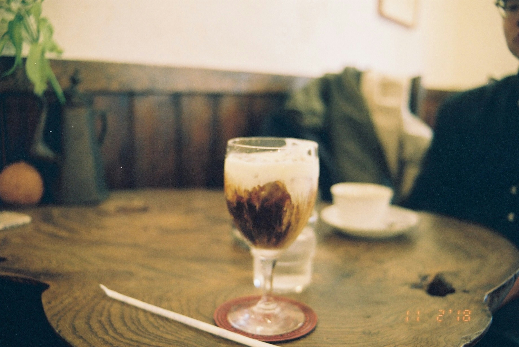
Input: To grasp the glass goblet seen at (x=270, y=216), what opening width is needed?
Output: 7.3 cm
Input: Along its longest axis, how long is the red round coaster seen at (x=267, y=338)?
Output: 9.5 cm
Input: Width of the white ceramic cup seen at (x=362, y=203) please.
Output: 7.6 cm
Input: Ranking the red round coaster seen at (x=267, y=338) and the white ceramic cup seen at (x=362, y=203) by distance from the camera, which comes out farther?
Output: the white ceramic cup
